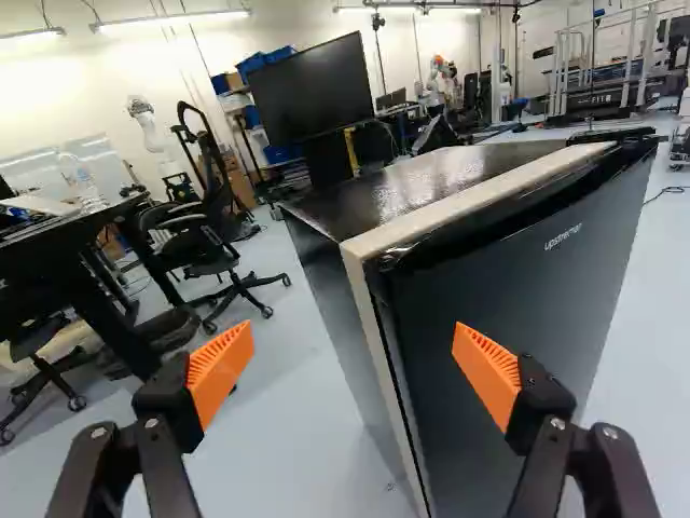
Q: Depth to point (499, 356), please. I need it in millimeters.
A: Roughly 142 mm from the viewpoint.
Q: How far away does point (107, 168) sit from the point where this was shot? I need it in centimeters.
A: Its depth is about 353.8 cm.
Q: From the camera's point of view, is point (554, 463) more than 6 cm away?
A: yep
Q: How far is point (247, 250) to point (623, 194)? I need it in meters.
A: I get 2.880 m.
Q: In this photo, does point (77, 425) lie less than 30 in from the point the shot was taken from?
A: nope
